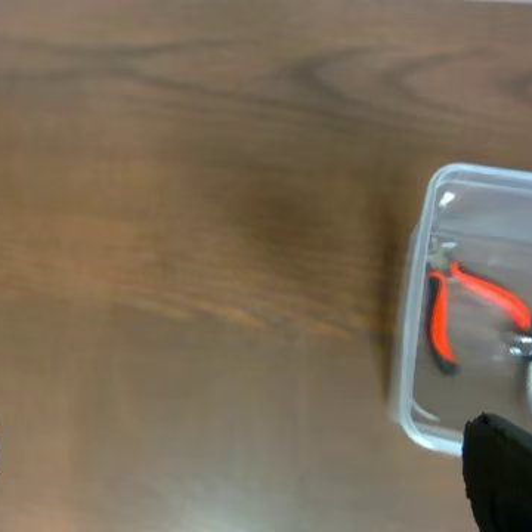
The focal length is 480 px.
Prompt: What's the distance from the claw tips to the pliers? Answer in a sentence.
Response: I estimate 35 cm.

